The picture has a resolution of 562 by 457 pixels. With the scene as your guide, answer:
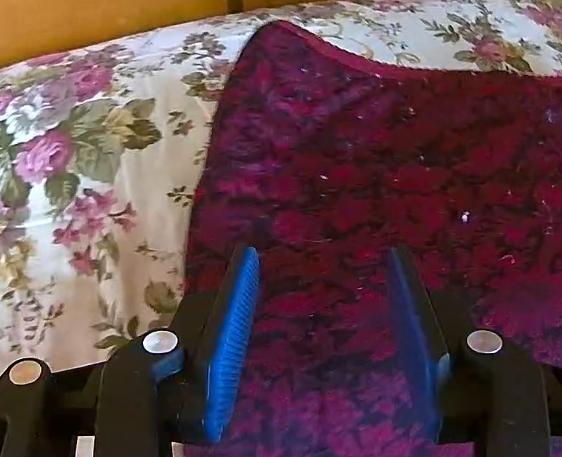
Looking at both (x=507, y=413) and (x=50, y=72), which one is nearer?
(x=507, y=413)

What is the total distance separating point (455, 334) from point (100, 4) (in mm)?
531

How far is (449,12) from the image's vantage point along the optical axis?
0.42 meters

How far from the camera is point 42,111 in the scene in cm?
35.8

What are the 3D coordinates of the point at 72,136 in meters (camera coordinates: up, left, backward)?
(0.068, 0.170, -0.336)

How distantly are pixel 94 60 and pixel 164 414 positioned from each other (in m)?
0.43

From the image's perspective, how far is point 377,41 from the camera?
0.39m

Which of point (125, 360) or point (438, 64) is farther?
point (438, 64)

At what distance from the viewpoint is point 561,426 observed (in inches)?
2.56

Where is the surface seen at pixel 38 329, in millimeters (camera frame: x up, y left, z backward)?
(-65, 142, -238)

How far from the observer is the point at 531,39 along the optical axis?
386mm

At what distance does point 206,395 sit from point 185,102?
1.014 ft

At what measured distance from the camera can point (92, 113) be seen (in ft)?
1.15

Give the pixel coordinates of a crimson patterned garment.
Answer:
(511,205)

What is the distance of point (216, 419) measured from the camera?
0.246 ft

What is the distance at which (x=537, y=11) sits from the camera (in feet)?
1.38

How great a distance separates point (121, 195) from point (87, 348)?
113 mm
